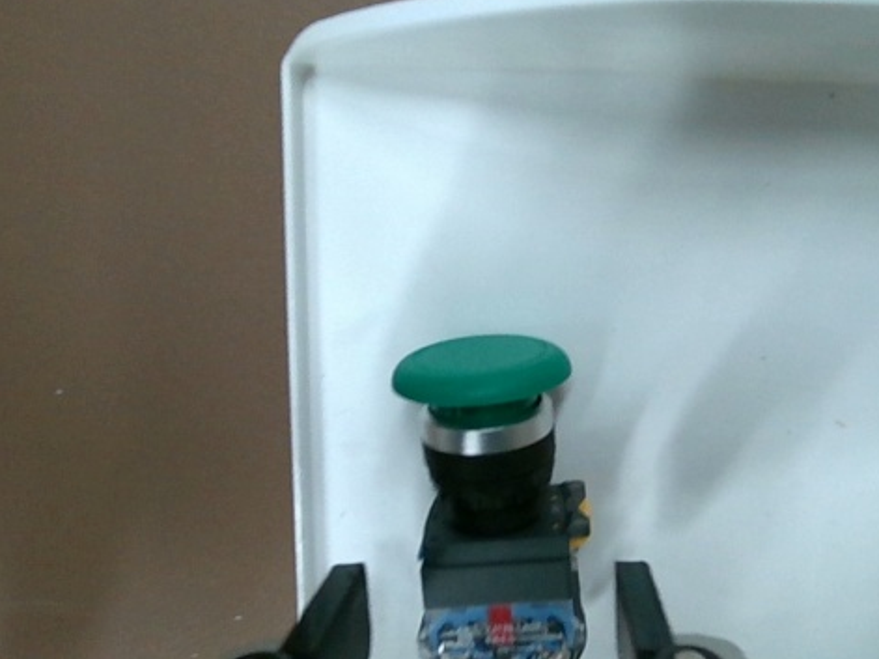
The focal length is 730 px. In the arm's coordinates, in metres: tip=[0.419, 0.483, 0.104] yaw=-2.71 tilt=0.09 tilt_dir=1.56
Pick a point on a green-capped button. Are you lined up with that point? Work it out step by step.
Green-capped button: at (489, 501)
Going straight down, the gripper lands at: (490, 598)
Offset right in the image ≈ 0.002 m
Offset up in the image ≈ 0.034 m
Image right, in the arm's axes = (cos(yaw), sin(yaw)) = (cos(-2.71), sin(-2.71)) = (-0.908, -0.418)
Image up, in the arm's axes = (-sin(yaw), cos(yaw)) = (0.418, -0.908)
Move = offset right × image right + offset up × image up = 0.002 × (-0.908, -0.418) + 0.034 × (0.418, -0.908) = (0.012, -0.032) m
New position = tip + move = (0.419, 0.483) + (0.012, -0.032) = (0.431, 0.451) m
Distance to move = √(0.012² + (-0.032)²) = 0.034 m
Lined up (within 0.02 m)? 0.034 ≥ 0.02, so no
